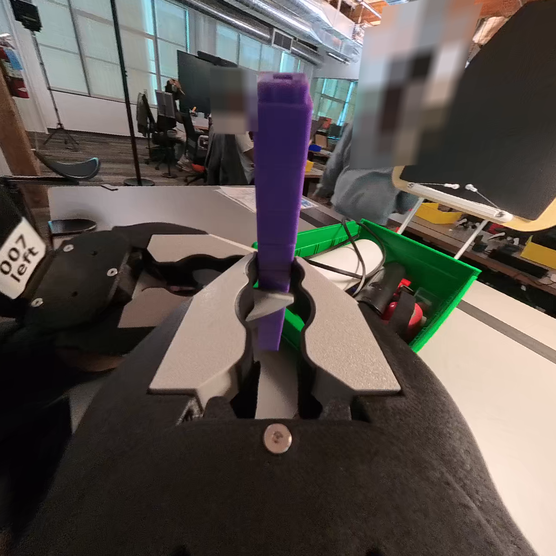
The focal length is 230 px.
> Of the two, the white table @ (x=481, y=391) and the stand @ (x=496, y=120), which is closest to the camera?
The white table
> Of the two, the green bin @ (x=436, y=270) and the point at (x=231, y=151), which is closest to the camera?
The green bin @ (x=436, y=270)
> Of the two, the point at (x=512, y=482) and the point at (x=42, y=215), which is closest to the camera?
The point at (x=512, y=482)
> Of the two, the point at (x=206, y=358) and the point at (x=218, y=8), which is closest to the camera?
The point at (x=206, y=358)
> Of the two, the point at (x=153, y=88) and the point at (x=151, y=365), which is closest to the camera?
The point at (x=151, y=365)
